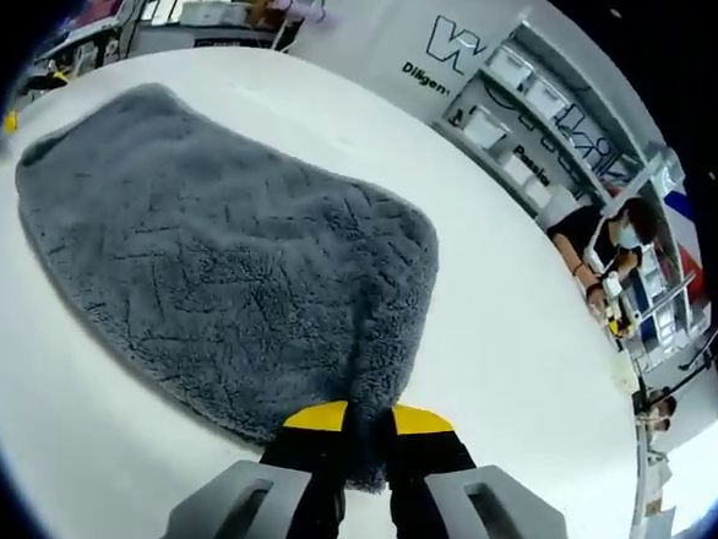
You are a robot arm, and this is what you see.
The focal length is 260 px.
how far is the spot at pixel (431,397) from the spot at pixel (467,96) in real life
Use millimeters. Roughly 2506 millimeters in a straight line.
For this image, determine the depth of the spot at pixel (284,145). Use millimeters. That's 256 millimeters.
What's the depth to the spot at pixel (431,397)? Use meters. 0.156 meters.
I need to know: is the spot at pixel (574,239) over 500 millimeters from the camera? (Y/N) Y
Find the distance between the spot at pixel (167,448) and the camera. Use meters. The spot at pixel (167,448) sits about 0.070 meters away.
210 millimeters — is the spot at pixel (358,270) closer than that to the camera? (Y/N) Y
